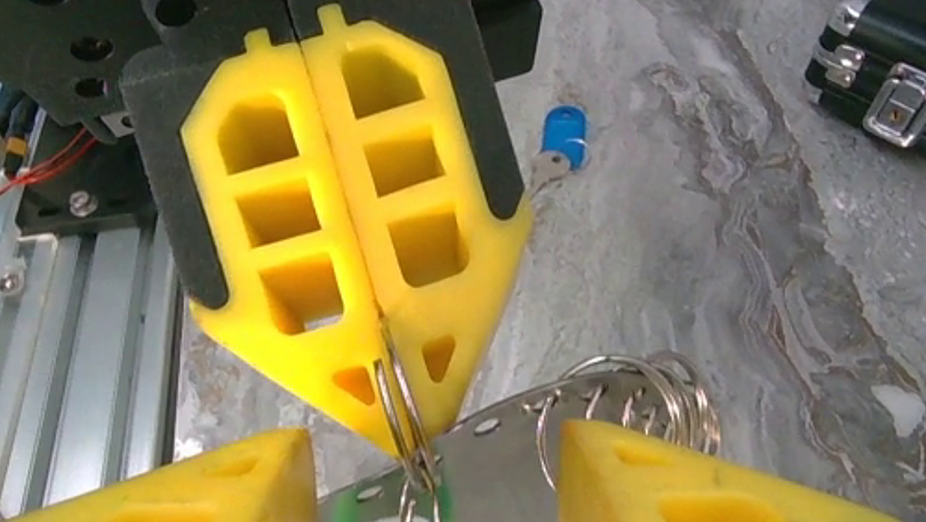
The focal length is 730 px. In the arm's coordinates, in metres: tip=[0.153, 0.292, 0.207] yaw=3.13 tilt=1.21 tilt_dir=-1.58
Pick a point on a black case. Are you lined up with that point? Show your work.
Black case: pixel (915, 62)
Where the gripper would land if lowered vertically: below the picture
Error right in the picture ~ 0.230 m
Error up in the picture ~ 0.237 m
Picture right, in the arm's axes = (cos(yaw), sin(yaw)) = (cos(3.13), sin(3.13)) = (-1.000, 0.012)
Picture up, in the arm's axes = (-sin(yaw), cos(yaw)) = (-0.012, -1.000)
Move = error right * picture right + error up * picture up = 0.230 * (-1.000, 0.012) + 0.237 * (-0.012, -1.000) = (-0.233, -0.234) m
Target = tip + move = (0.153, 0.292) + (-0.233, -0.234) = (-0.080, 0.058) m
Length of the move = sqrt((-0.233)**2 + (-0.234)**2) = 0.330 m
Lined up (within 0.02 m)? 0.330 >= 0.02, so no
